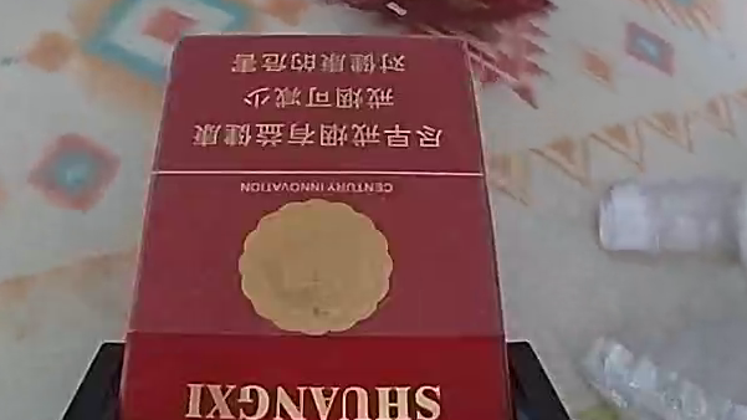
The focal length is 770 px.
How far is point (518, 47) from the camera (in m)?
0.233
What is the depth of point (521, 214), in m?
0.193
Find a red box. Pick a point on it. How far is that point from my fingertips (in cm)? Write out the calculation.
Where the fingertips would meet: at (316, 361), depth ≈ 13.1 cm
Red box: at (317, 342), depth ≈ 10.8 cm
Ahead = object depth - fingertip depth = 10.8 - 13.1 = -2.3 cm
Right of the fingertips ≈ 0.0 cm
Down from the fingertips ≈ -0.9 cm
Total distance = √(ahead² + right² + down²) = √((-2.3)² + 0.0² + (-0.9)²) = 2.5 cm
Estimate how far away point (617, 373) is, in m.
0.165
